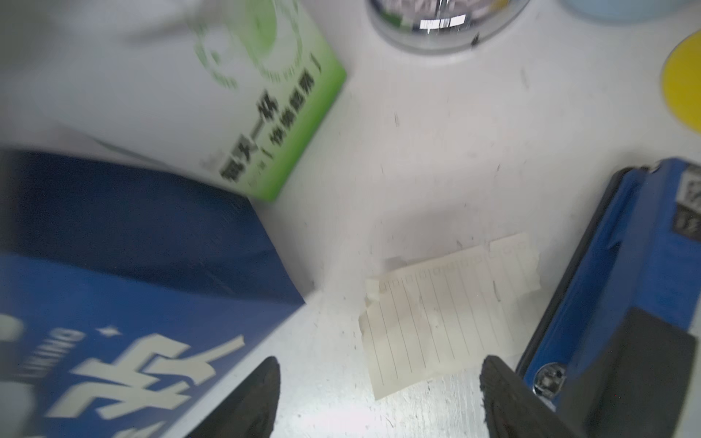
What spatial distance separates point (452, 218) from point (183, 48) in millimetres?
182

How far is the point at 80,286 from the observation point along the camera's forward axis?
0.270 ft

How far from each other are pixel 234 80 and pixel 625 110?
258 millimetres

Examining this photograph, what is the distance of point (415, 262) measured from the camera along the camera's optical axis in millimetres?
184

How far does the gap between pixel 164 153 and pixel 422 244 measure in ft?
0.545

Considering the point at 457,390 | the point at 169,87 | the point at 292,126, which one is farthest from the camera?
the point at 292,126

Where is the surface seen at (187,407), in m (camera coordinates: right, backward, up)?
(-0.139, -0.191, -0.132)

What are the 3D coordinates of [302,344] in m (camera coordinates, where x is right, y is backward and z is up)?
(-0.049, -0.192, -0.086)

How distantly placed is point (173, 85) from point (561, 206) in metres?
0.239

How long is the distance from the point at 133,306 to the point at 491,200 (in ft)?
0.684

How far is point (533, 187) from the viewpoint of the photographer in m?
0.175

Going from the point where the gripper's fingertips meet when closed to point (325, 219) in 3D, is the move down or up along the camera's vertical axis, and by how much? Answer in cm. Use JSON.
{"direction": "up", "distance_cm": 5.6}

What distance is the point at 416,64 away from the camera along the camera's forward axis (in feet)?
0.698

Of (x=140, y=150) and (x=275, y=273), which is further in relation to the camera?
(x=275, y=273)

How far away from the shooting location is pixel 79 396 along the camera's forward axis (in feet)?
0.341

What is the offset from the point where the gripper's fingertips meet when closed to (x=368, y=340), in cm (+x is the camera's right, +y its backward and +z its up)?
(-0.2, -8.7, -2.8)

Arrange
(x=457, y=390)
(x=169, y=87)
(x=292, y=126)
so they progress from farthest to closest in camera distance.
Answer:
(x=292, y=126) → (x=457, y=390) → (x=169, y=87)

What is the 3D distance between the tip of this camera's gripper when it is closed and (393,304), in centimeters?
8.9

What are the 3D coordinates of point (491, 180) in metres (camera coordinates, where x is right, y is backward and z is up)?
(0.094, -0.183, 0.032)

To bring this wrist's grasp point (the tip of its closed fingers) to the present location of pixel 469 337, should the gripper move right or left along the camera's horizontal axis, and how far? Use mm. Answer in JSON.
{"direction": "right", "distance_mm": 66}

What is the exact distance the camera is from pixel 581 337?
5.71 inches

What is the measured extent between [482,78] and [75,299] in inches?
10.34

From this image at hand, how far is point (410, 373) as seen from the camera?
171 millimetres

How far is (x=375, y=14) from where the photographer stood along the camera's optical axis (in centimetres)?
21.3

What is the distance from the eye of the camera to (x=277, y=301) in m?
0.168

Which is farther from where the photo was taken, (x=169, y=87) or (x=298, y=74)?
(x=298, y=74)

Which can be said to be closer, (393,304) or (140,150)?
(140,150)
